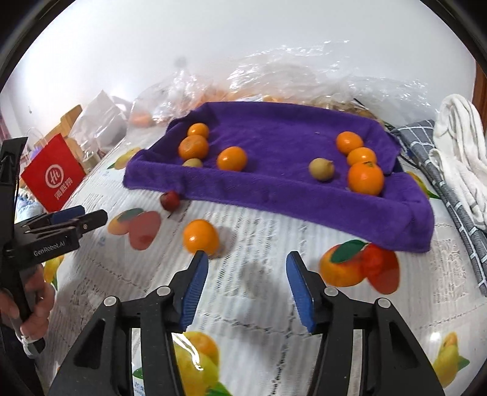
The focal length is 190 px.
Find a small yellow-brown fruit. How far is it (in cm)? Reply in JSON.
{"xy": [322, 169], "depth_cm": 18.5}
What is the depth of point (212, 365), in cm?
9.7
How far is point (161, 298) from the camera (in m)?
0.069
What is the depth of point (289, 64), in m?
0.292
